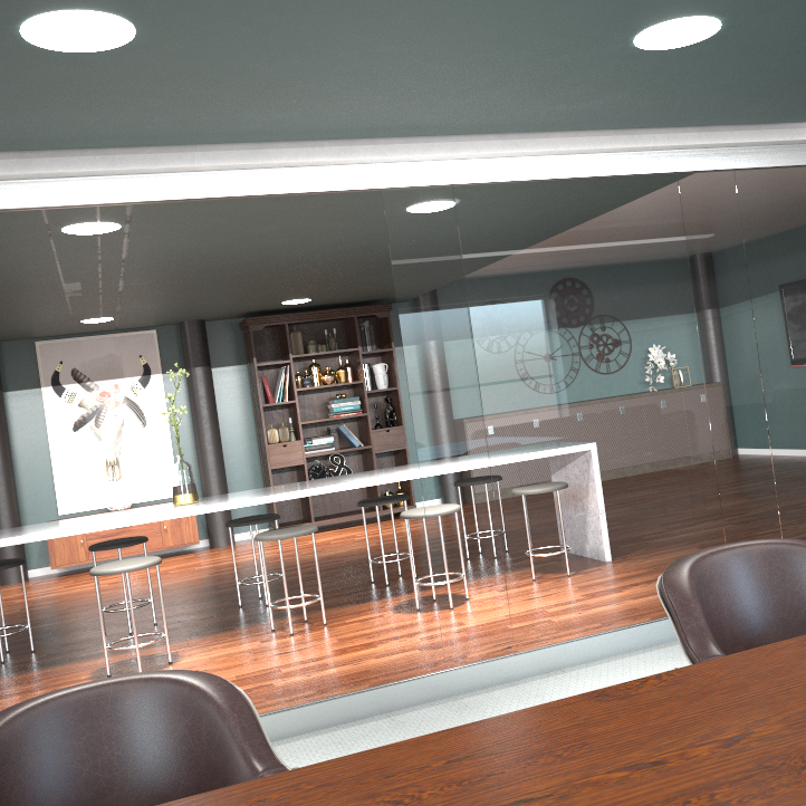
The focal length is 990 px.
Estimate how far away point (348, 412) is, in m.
9.181
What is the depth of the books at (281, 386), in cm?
898.4
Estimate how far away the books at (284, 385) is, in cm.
899.1
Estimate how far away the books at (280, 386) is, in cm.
898.0
